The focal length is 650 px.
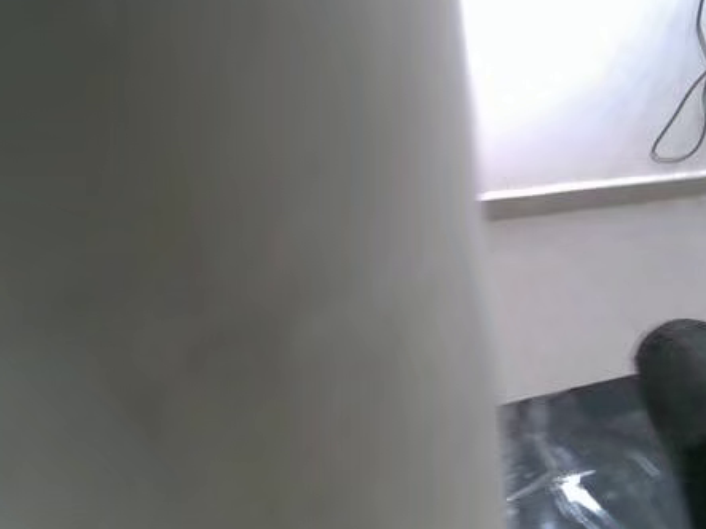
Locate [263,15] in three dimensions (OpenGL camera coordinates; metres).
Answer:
(-0.013, 0.036, -0.095)

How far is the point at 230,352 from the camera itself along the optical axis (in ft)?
0.275

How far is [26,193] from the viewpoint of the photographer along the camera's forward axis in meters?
0.080

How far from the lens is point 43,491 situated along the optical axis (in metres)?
0.091

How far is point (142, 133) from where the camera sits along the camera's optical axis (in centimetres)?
8.2

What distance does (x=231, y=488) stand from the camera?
0.080 m

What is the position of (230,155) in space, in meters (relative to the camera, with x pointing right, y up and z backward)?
(-0.017, 0.015, -0.090)

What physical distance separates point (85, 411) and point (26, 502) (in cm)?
1.7

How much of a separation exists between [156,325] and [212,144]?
25mm

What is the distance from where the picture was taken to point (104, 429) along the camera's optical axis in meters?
0.085

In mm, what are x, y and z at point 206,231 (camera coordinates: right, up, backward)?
(-19, 4, -87)

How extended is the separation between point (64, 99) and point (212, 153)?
1.8 cm

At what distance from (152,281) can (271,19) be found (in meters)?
0.042

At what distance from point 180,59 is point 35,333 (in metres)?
0.040

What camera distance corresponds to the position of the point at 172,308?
0.084 m

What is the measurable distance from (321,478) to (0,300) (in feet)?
0.154

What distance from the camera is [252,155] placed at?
0.092m

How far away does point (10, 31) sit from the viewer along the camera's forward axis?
0.246ft
